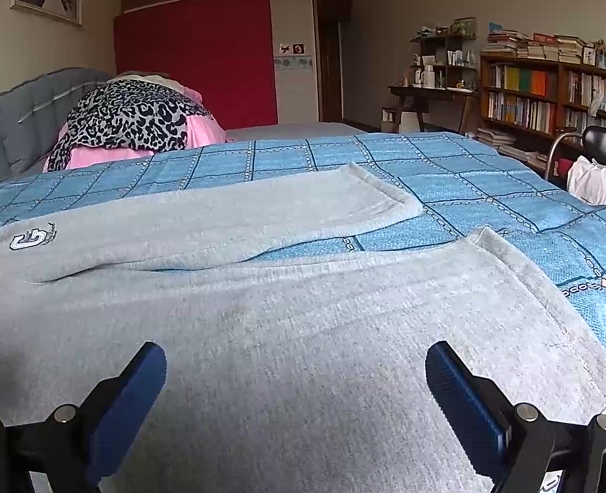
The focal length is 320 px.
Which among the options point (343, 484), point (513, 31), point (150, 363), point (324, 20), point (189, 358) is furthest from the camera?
point (324, 20)

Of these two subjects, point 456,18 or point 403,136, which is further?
point 456,18

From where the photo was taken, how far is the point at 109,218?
0.44 m

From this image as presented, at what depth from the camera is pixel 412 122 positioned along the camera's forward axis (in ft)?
11.14

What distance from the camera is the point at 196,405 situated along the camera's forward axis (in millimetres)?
152

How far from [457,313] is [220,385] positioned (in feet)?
0.53

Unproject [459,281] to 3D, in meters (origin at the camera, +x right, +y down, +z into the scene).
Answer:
(0.126, 0.027, 0.235)

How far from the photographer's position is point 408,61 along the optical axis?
10.759 feet

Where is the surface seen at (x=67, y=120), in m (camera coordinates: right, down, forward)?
(-1.260, -0.693, 1.287)

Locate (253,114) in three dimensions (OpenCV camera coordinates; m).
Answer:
(-0.563, -1.515, 3.443)

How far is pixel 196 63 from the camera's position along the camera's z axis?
307.3 centimetres

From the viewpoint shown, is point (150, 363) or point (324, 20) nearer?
point (150, 363)

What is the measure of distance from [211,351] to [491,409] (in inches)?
6.43

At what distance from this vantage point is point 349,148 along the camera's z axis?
74.1 cm

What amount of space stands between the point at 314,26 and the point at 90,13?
271.4 centimetres

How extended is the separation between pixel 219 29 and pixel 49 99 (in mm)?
2414

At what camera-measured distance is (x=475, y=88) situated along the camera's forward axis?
7.714ft

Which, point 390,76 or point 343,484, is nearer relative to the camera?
point 343,484

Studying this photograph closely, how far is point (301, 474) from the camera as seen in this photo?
0.12m

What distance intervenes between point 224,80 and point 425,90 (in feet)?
7.13

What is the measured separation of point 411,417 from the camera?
5.56 inches

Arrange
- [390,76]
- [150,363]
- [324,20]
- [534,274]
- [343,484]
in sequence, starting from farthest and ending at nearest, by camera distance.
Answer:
1. [324,20]
2. [390,76]
3. [534,274]
4. [343,484]
5. [150,363]

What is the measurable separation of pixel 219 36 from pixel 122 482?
3.91 meters
